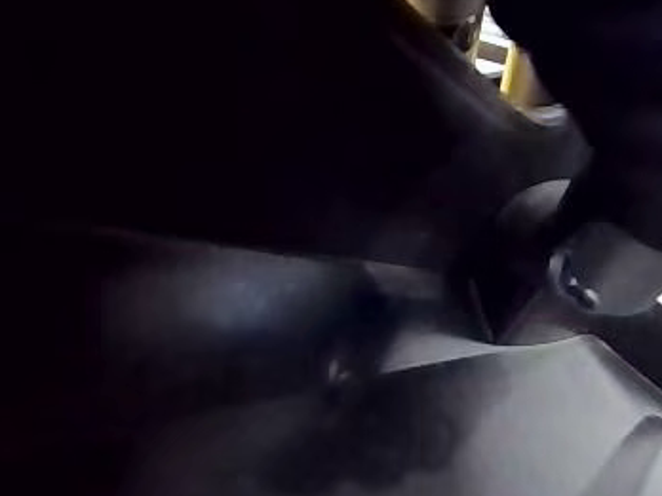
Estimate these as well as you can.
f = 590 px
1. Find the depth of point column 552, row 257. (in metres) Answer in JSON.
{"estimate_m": 0.105}
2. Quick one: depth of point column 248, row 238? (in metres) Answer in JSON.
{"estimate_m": 0.089}
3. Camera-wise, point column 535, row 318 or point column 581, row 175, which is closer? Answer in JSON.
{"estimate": "point column 581, row 175"}
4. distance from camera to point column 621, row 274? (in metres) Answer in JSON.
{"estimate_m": 0.093}
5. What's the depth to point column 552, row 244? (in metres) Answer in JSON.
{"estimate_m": 0.105}
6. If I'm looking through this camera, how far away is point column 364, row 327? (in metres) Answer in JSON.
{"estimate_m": 0.100}
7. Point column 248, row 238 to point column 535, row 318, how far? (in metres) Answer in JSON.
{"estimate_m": 0.062}
